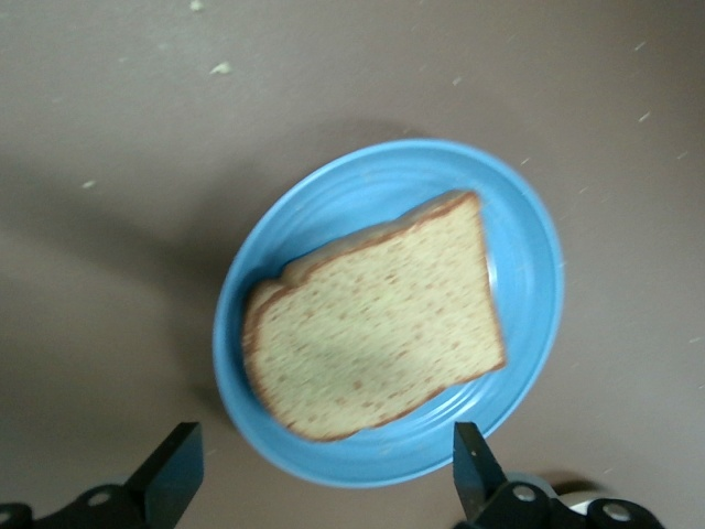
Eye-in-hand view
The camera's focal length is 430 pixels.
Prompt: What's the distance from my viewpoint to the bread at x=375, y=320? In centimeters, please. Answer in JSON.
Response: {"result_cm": 22.2}

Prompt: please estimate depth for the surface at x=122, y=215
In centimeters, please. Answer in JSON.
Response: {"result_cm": 19.3}

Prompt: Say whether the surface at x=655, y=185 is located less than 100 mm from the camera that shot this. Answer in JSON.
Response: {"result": false}

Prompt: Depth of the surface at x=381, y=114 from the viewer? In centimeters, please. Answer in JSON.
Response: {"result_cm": 21.6}

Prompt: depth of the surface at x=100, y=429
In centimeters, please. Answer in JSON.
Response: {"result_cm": 22.0}

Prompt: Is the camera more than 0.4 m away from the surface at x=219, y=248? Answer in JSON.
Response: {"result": false}

